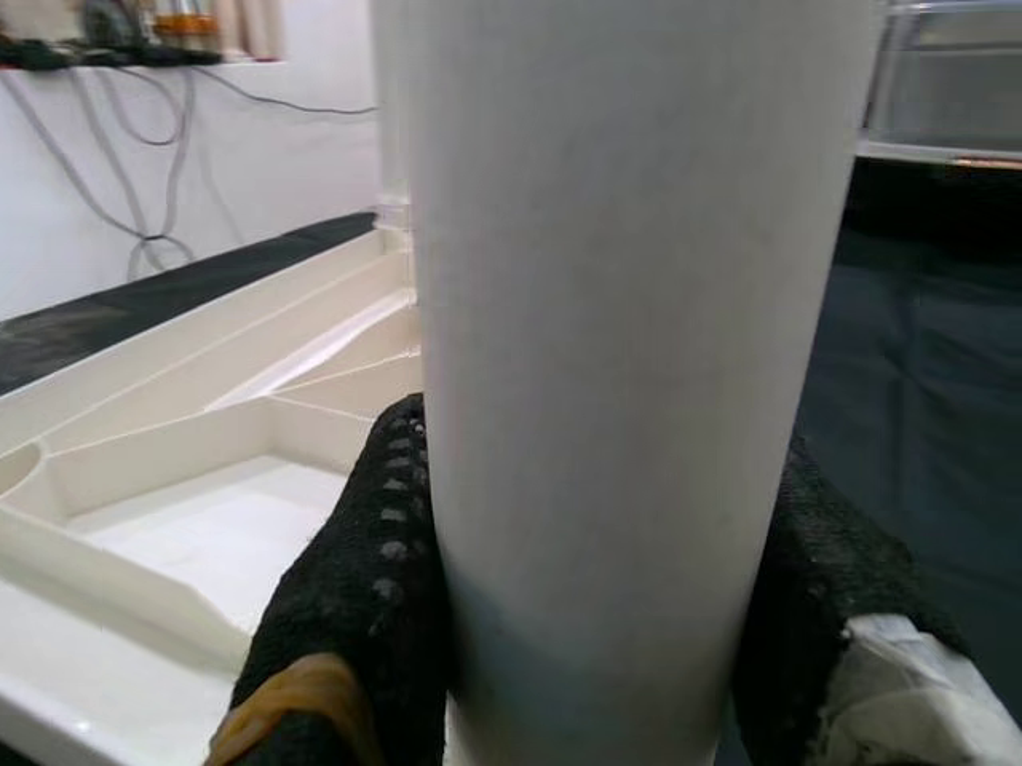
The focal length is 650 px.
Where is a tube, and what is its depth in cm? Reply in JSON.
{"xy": [629, 166], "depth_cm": 4.9}
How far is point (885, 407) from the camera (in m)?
0.444
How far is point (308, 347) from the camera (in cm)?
47.1
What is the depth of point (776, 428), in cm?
5.7
